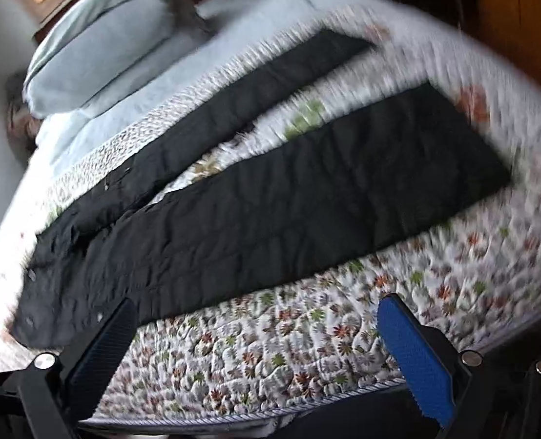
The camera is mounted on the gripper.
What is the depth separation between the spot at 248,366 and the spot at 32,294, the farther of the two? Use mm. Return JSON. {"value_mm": 234}
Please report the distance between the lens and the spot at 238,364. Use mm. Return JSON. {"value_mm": 291}
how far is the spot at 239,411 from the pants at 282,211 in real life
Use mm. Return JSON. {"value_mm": 235}
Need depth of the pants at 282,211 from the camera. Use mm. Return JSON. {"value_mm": 359}
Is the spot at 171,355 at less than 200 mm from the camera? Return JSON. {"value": false}
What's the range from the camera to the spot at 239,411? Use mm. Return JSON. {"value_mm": 270}
